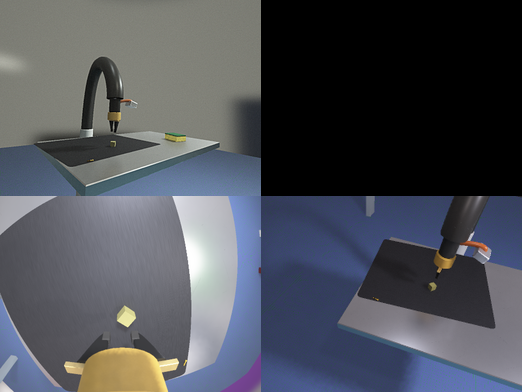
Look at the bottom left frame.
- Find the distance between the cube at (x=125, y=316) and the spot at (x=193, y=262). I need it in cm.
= 13.8
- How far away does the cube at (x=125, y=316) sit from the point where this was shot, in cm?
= 17.5
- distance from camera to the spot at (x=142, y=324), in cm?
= 20.5
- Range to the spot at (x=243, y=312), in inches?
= 54.9
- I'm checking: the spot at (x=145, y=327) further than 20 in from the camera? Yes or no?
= No
